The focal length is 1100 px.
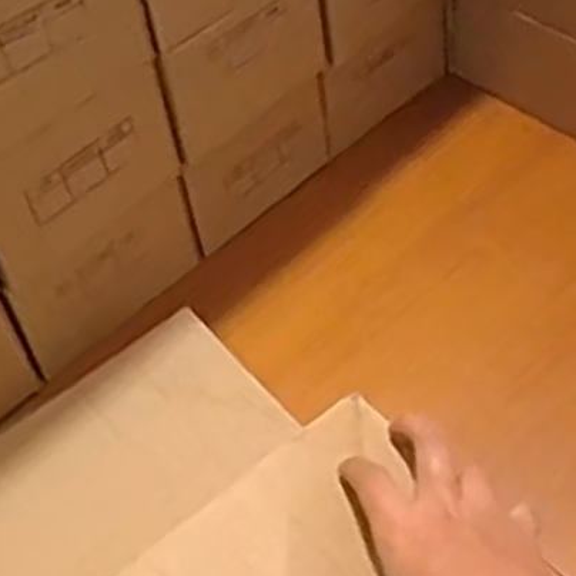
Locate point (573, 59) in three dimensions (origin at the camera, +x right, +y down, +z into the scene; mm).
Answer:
(212, -169, 788)

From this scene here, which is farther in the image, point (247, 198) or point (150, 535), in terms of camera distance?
point (247, 198)

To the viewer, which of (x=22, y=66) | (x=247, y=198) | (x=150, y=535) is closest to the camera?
(x=22, y=66)

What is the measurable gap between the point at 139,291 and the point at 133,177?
0.325 ft

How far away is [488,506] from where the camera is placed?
513 millimetres

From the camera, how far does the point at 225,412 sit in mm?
725

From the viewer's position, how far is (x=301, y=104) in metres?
0.81

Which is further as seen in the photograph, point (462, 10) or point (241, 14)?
point (462, 10)

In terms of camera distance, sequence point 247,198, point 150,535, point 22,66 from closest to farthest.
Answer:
point 22,66 < point 150,535 < point 247,198

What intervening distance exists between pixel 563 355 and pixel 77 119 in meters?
0.35

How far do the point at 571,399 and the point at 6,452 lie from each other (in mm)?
366

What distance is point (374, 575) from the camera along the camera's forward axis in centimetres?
54.3

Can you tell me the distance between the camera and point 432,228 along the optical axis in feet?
2.59

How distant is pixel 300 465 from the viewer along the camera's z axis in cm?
57.9

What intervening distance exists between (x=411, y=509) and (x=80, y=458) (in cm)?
28.3

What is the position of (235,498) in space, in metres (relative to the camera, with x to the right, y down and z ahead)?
(-0.025, 0.105, 0.572)

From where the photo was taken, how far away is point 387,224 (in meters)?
0.79

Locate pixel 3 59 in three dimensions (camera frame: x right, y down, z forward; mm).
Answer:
(-152, -123, 594)

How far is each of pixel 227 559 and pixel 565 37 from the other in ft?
1.47

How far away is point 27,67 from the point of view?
60.7cm

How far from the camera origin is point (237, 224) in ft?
2.71

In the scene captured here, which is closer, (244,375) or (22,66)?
(22,66)

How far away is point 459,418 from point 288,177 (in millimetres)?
242
